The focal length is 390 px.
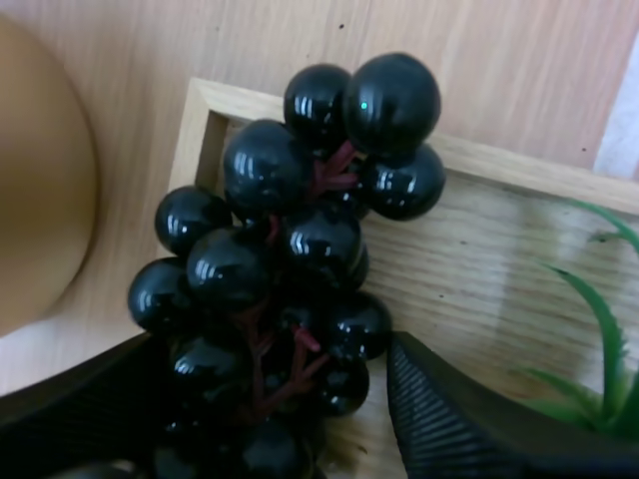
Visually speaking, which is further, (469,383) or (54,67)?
(54,67)

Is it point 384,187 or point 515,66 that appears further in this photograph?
point 515,66

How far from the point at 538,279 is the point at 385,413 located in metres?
0.066

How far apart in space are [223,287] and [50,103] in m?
0.099

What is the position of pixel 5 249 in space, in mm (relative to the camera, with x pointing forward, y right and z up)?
(106, -88, -2)

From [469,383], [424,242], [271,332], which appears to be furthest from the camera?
[424,242]

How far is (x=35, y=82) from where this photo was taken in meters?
0.121

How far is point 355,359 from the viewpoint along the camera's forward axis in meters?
0.103

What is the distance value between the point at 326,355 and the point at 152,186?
93 millimetres

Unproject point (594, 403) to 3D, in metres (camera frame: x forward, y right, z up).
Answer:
(0.093, 0.065, -0.039)

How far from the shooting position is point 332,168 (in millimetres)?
91

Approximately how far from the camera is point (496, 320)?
0.400 ft

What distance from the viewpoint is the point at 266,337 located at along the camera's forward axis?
0.101 meters

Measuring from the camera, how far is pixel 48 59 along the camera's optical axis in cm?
13.7

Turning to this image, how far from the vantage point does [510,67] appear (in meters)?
0.120

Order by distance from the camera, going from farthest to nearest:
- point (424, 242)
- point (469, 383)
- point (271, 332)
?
1. point (424, 242)
2. point (271, 332)
3. point (469, 383)

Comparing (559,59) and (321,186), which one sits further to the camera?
(559,59)

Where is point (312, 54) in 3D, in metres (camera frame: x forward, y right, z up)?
(0.130, -0.004, 0.064)

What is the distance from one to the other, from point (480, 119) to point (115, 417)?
13.0 cm

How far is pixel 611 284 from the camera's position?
4.53 inches

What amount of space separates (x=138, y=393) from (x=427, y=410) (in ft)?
0.228

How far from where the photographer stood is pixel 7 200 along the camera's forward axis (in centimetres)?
10.2
